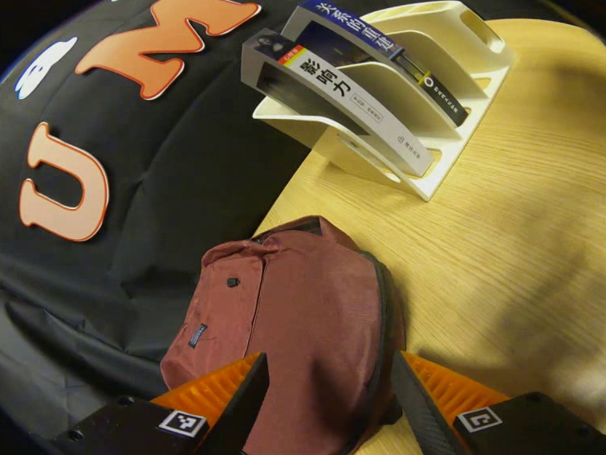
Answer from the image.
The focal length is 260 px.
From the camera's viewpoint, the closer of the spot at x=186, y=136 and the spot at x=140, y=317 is the spot at x=186, y=136.
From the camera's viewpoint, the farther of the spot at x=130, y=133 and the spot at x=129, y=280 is the spot at x=129, y=280.
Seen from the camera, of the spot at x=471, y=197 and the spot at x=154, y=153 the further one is the spot at x=154, y=153.
